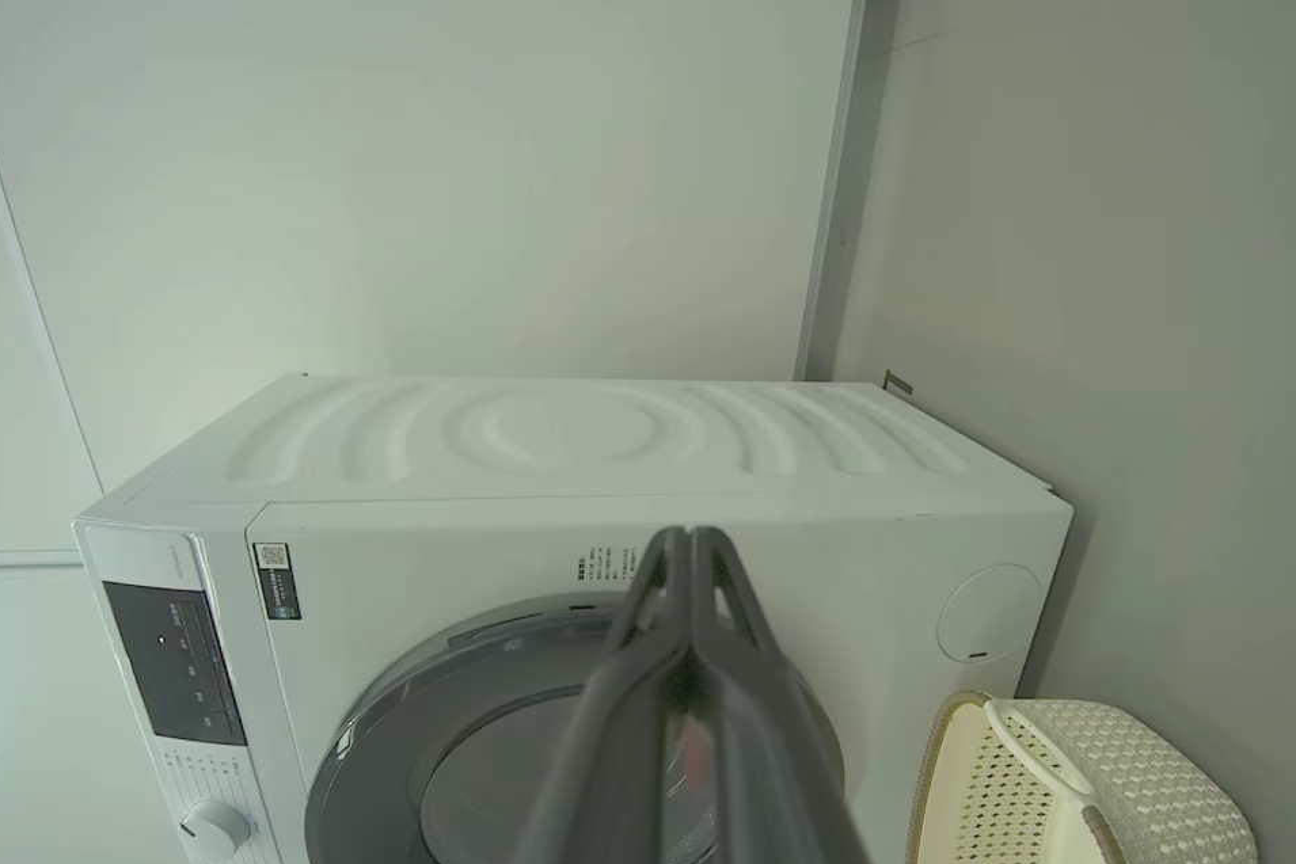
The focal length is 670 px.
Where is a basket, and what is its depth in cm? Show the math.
Pixel: (1055, 836)
Edge pixels: (909, 834), (1251, 834)
Apparent span = 1251 - 909 = 342 px
Real span ≈ 27.5 cm
Depth = focal length × real span / apparent span = 670 × 27.5 / 342 = 53.9 cm
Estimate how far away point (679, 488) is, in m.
0.520
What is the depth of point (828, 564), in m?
0.522
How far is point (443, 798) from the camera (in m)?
0.527
